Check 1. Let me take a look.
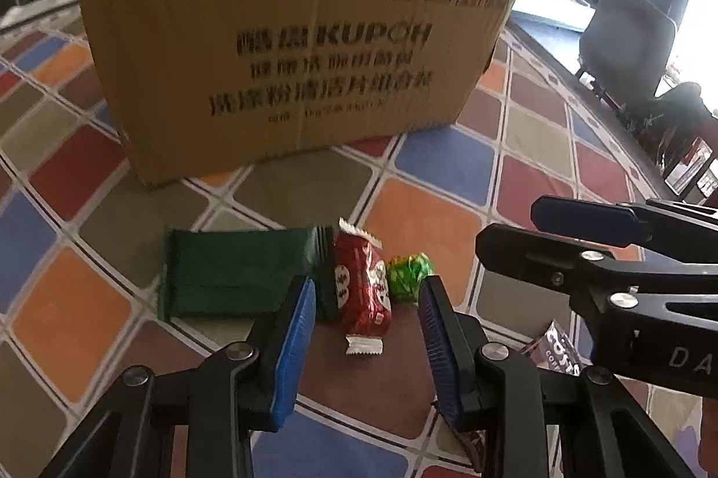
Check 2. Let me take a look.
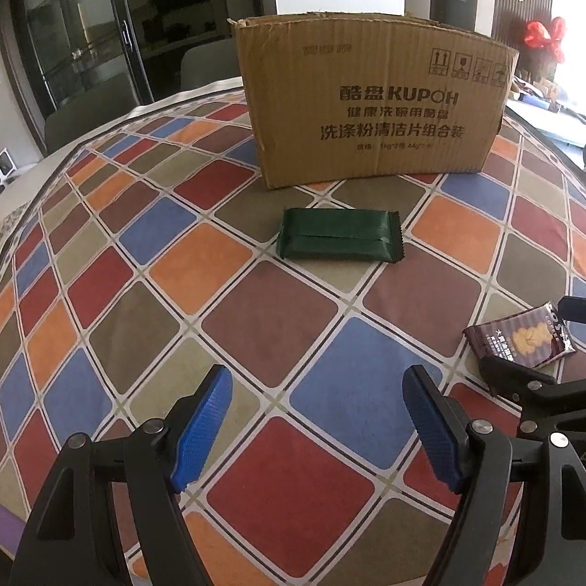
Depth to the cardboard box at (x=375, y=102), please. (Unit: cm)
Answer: Maybe 18.6 cm.
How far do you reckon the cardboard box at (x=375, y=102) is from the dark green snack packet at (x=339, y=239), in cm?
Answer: 11.4 cm
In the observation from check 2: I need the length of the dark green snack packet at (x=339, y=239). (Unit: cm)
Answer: It's about 8.9 cm long.
